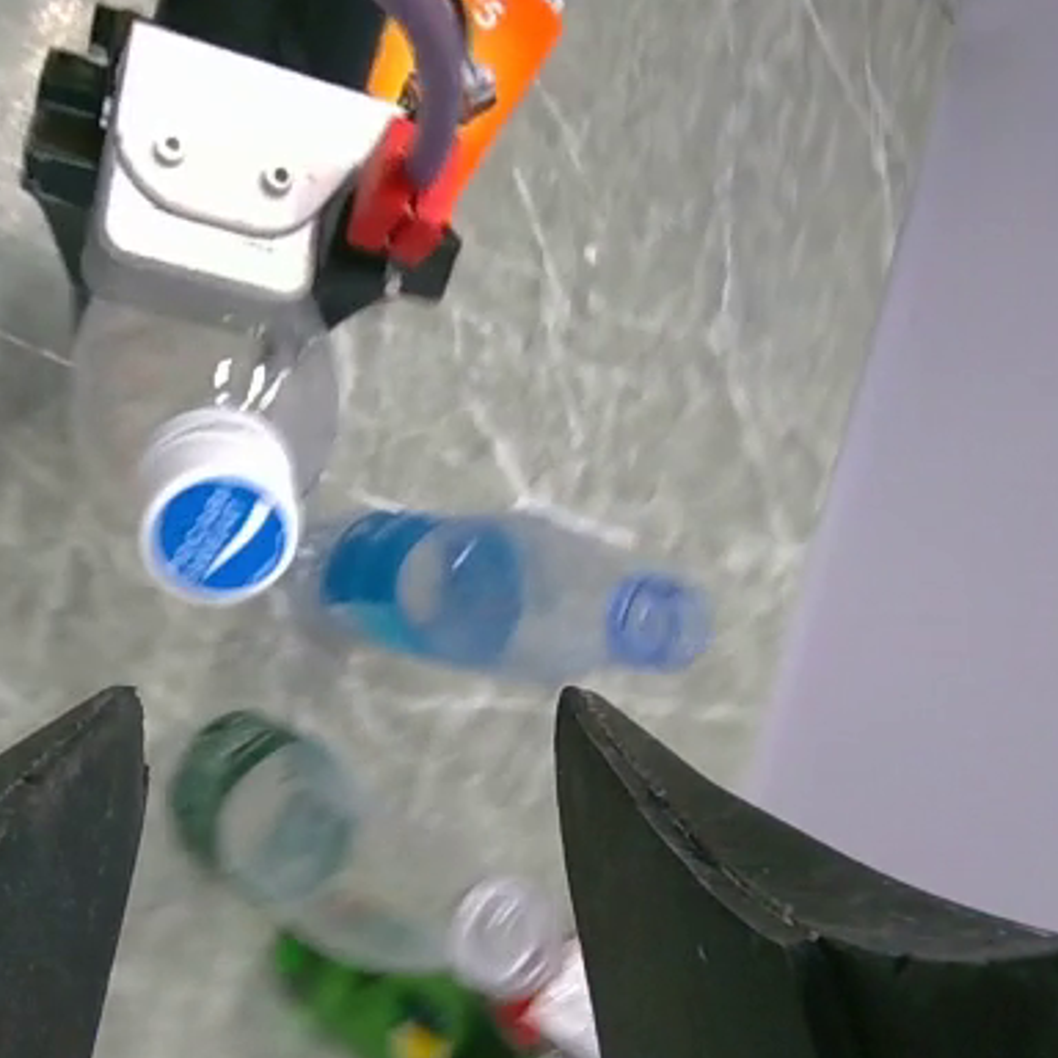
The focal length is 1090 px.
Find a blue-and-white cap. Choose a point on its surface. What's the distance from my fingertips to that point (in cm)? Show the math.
Where the fingertips would meet: at (345, 715), depth ≈ 14.9 cm
Blue-and-white cap: at (219, 533), depth ≈ 20.1 cm
Forward = object depth − fingertip depth = 20.1 − 14.9 = 5.2 cm
Right of the fingertips ≈ -2.5 cm
Down from the fingertips ≈ -2.7 cm
Straight-line distance = √(forward² + right² + down²) = √(5.2² + (-2.5)² + (-2.7)²) = 6.4 cm
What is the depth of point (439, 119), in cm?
16.8
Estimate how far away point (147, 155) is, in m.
0.192
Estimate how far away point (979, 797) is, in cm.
62.7
